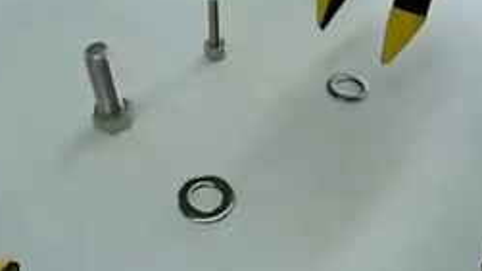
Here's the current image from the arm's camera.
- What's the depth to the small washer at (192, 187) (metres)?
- 0.258 m from the camera.
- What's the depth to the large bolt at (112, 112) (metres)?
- 0.289 m from the camera.
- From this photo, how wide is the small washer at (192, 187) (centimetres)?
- About 3.5 cm, judging by the image.
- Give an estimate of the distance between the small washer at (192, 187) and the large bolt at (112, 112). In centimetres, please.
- Around 8.5 cm, point to point.
